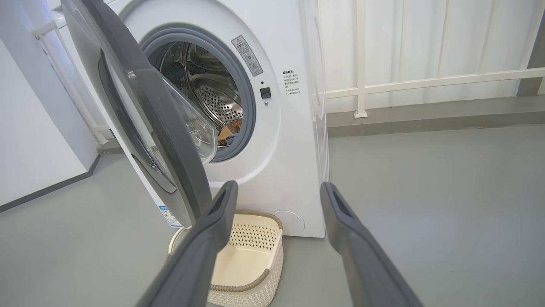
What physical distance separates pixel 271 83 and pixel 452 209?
0.65 m

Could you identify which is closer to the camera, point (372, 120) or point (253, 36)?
point (253, 36)

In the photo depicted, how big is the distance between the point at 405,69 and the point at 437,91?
225 millimetres

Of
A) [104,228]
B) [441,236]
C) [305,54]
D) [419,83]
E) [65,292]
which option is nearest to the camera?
[305,54]

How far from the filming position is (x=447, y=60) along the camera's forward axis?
97.0 cm

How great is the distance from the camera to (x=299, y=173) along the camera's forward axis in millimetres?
498

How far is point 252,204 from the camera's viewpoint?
0.59 meters

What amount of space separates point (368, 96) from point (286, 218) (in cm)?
90.2

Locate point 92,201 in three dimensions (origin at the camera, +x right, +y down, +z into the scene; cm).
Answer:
(-97.9, 26.7, 111.2)

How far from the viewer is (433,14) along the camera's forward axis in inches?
35.38

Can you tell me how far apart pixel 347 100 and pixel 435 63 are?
441mm

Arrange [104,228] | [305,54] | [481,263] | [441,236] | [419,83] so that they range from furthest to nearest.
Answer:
[419,83], [104,228], [441,236], [481,263], [305,54]

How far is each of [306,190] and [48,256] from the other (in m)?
1.08

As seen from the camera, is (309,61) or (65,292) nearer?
(309,61)

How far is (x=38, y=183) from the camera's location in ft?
4.22

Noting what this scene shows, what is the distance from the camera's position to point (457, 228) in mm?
544

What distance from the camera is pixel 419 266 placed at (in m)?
0.48

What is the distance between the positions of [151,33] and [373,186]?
2.657ft

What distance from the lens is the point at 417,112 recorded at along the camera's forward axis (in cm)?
107.1

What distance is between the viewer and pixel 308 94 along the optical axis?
40.5cm

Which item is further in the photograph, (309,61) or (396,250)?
(396,250)

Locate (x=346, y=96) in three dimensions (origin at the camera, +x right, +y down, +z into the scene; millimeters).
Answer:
(390, -295, 1082)

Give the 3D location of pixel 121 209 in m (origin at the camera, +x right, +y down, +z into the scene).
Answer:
(-0.719, 0.273, 0.984)
